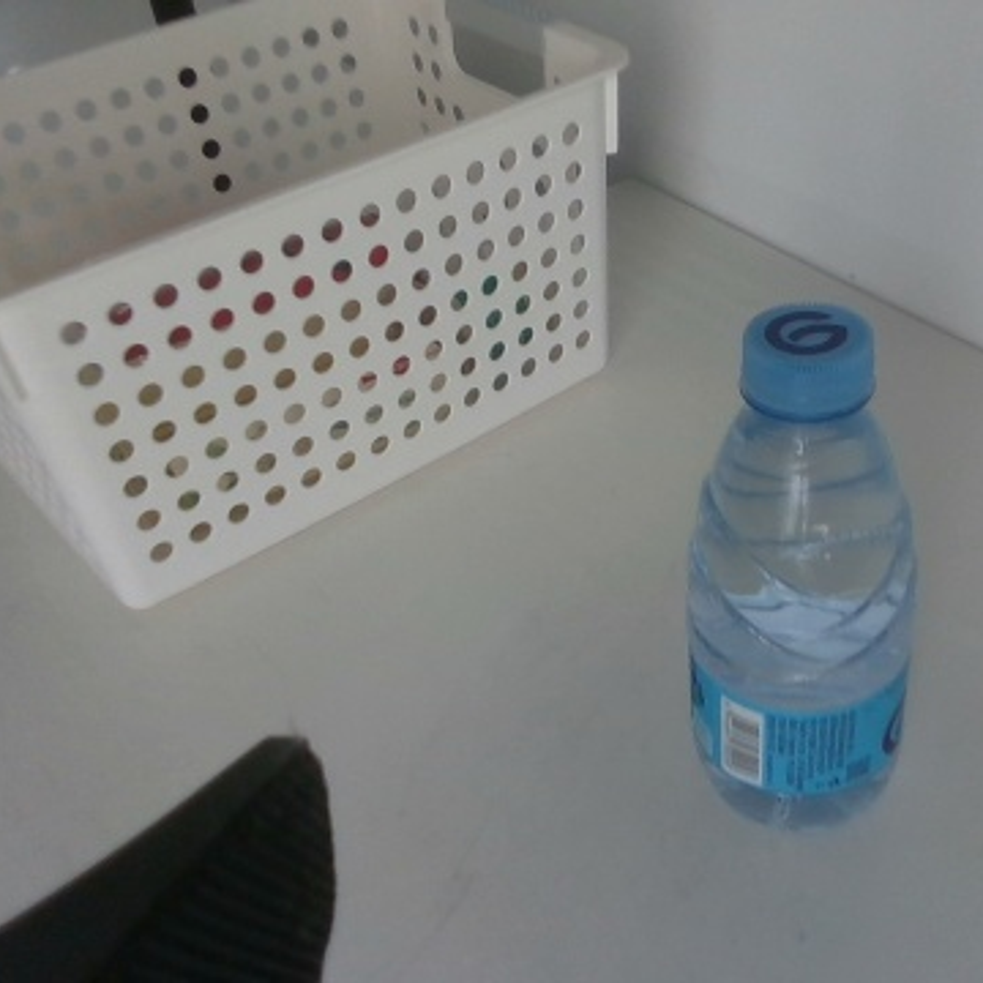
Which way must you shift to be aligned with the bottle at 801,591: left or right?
right
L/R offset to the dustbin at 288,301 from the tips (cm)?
13 cm left
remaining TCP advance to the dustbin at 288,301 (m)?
approximately 0.33 m
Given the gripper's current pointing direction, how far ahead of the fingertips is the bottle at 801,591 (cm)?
approximately 18 cm
